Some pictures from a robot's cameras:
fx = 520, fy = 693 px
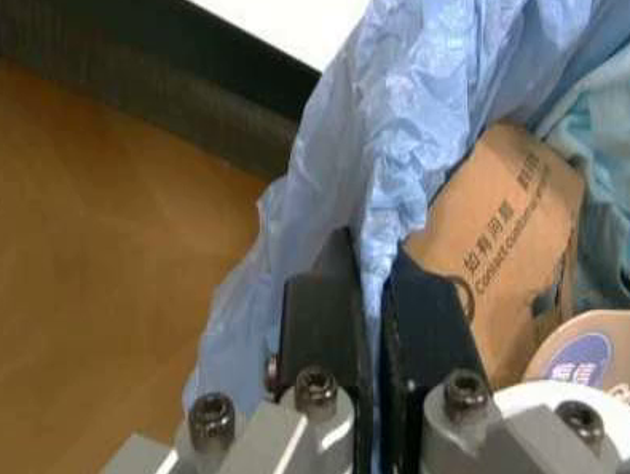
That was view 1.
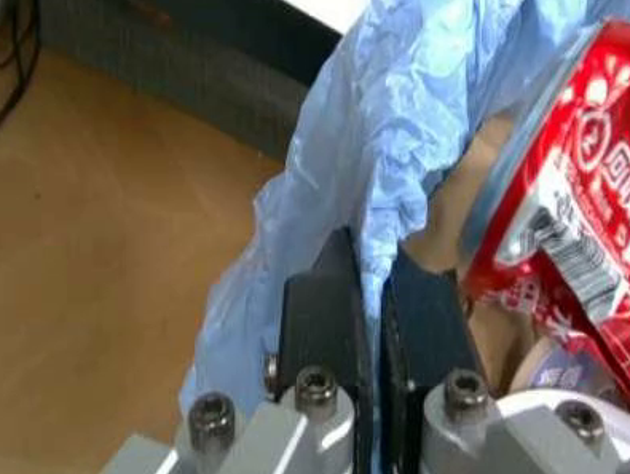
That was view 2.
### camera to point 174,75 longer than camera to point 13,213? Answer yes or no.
Yes.

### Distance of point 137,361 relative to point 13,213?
28.4 cm.

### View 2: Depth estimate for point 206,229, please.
105.0 cm.

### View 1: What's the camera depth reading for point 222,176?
115.8 cm.

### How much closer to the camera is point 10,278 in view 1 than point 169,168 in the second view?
20.5 cm.

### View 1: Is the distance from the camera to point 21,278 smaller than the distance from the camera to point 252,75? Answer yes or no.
No.

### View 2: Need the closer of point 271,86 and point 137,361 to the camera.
Point 137,361.

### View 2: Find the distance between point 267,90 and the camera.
110.5 cm.

